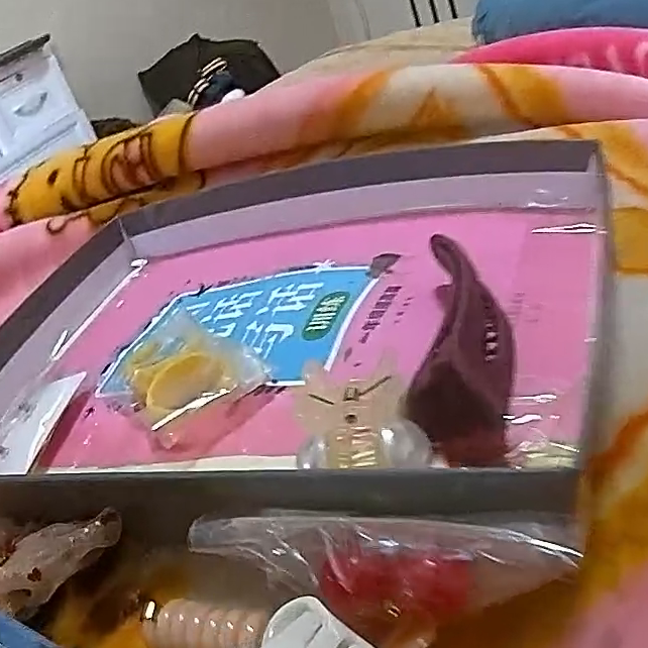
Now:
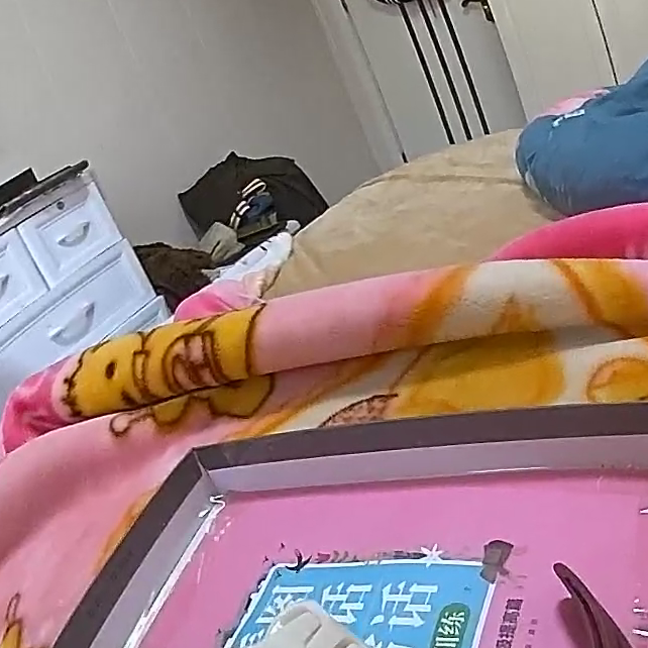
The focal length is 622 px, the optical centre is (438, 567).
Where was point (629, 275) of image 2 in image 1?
[547, 77]
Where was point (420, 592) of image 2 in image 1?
[306, 288]
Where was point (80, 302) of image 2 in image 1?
hidden
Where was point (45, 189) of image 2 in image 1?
[6, 61]
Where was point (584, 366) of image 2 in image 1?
hidden
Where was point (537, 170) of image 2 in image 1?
[487, 25]
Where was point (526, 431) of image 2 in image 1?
[425, 170]
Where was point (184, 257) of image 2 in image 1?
hidden
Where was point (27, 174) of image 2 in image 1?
out of view
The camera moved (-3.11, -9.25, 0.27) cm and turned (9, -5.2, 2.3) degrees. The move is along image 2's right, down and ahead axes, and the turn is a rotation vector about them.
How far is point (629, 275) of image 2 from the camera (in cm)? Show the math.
Same point in image 1: (547, 77)
Lens distortion: too large to triangulate
Depth ≈ 35.1 cm
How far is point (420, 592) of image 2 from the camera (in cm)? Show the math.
Same point in image 1: (306, 288)
Lens distortion: too large to triangulate
Depth ≈ 27.4 cm
